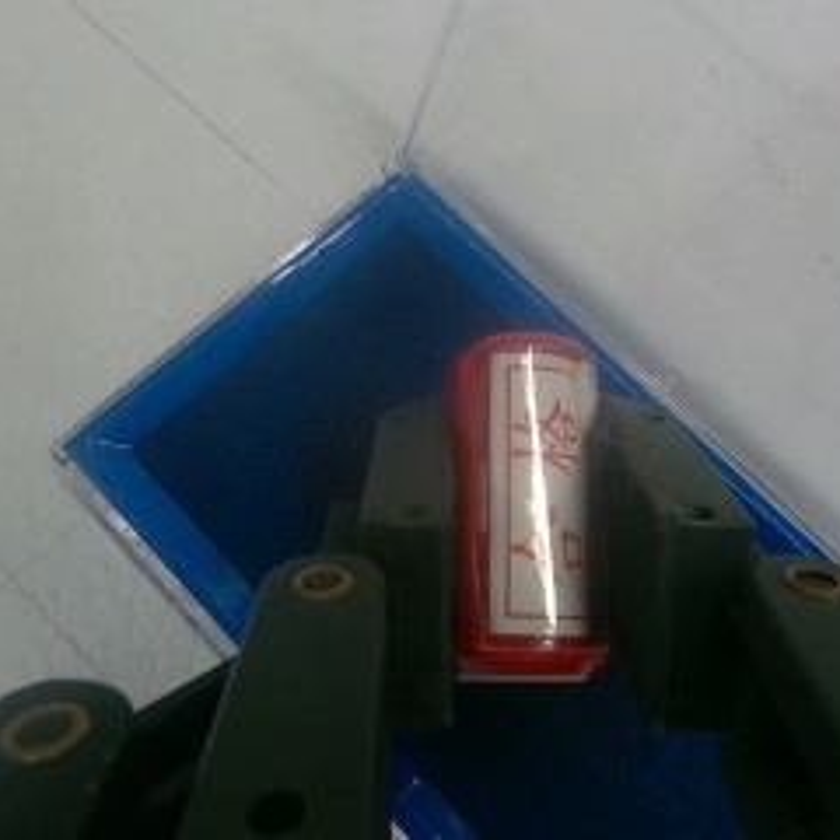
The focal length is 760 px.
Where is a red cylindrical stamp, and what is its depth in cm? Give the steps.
Location: (523, 379)
Endpoints: (521, 333), (530, 673)
Size in the image = sqrt((530 - 521)^2 + (673 - 333)^2) = 340 px
Physical size ≈ 4.2 cm
Distance from the camera = focal length * physical size / size in the image = 760 * 4.2 / 340 = 9.4 cm
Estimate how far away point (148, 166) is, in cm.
16.6
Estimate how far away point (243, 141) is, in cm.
16.9
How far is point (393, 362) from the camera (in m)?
0.14
